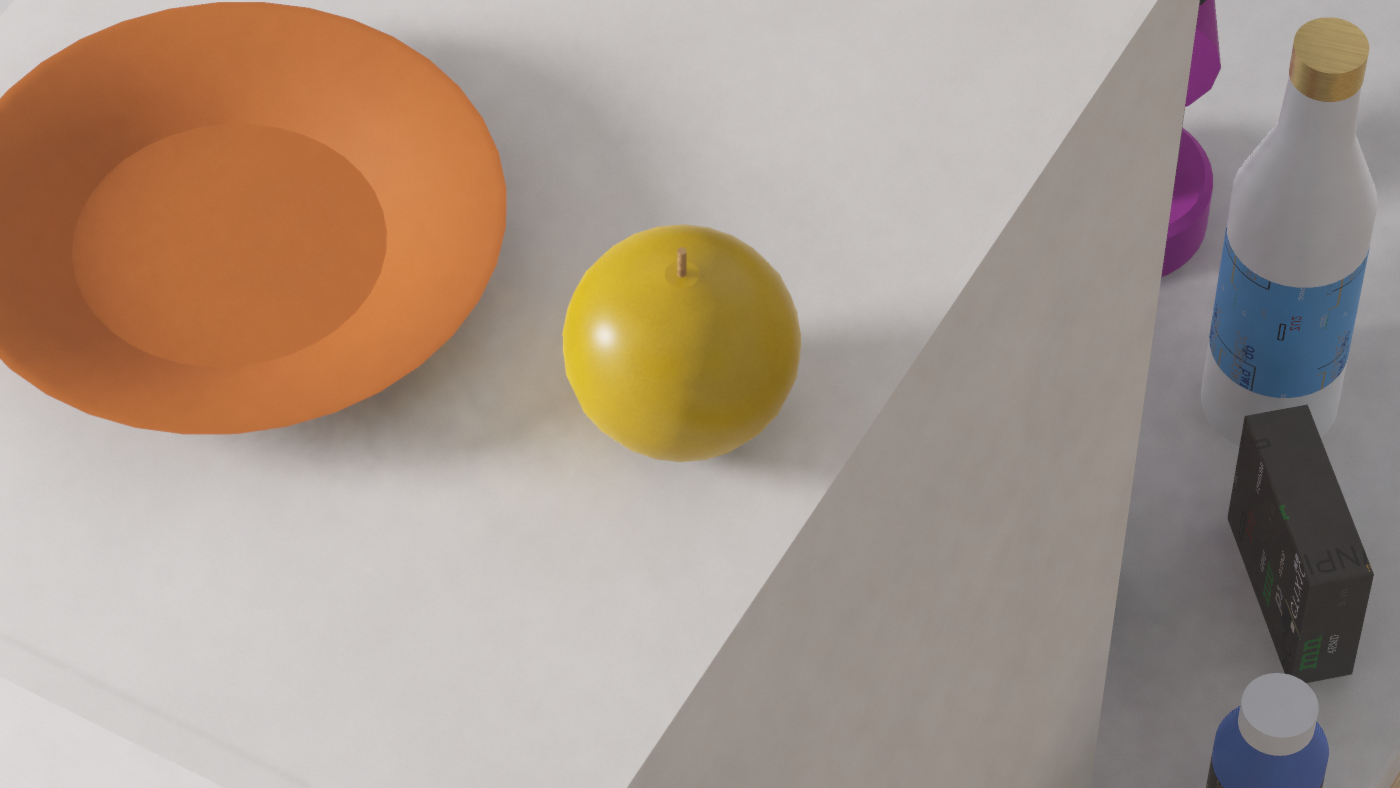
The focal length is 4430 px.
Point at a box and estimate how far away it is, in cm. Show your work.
Position in the image: (1299, 544)
Endpoints: (1252, 415), (1348, 674)
Span in pixels = √((1348 − 1252)² + (674 − 415)²) = 276 px
True span ≈ 11.5 cm
Distance = focal length × true span / span in pixels = 4430 × 11.5 / 276 = 184.6 cm
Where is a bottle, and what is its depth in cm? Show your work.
Position in the image: (1295, 244)
Endpoints: (1227, 222), (1369, 245)
Span in pixels = √((1369 − 1227)² + (245 − 222)²) = 144 px
True span ≈ 5.9 cm
Distance = focal length × true span / span in pixels = 4430 × 5.9 / 144 = 181.5 cm
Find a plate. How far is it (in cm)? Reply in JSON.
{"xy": [238, 217], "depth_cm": 131.5}
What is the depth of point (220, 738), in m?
1.208
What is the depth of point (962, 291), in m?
1.305
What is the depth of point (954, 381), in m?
1.339
